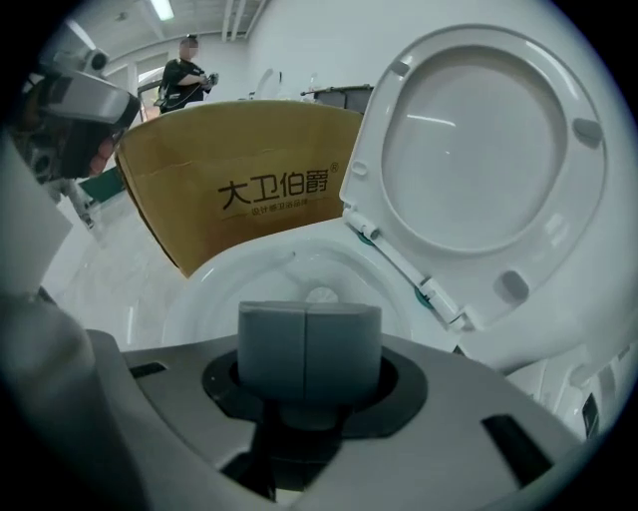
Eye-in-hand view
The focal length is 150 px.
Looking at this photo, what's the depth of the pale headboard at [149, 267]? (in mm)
pale headboard not visible

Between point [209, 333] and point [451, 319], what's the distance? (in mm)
372 mm

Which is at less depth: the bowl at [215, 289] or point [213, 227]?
the bowl at [215, 289]

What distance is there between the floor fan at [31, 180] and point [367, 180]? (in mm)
floor fan not visible

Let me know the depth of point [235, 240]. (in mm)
453 mm

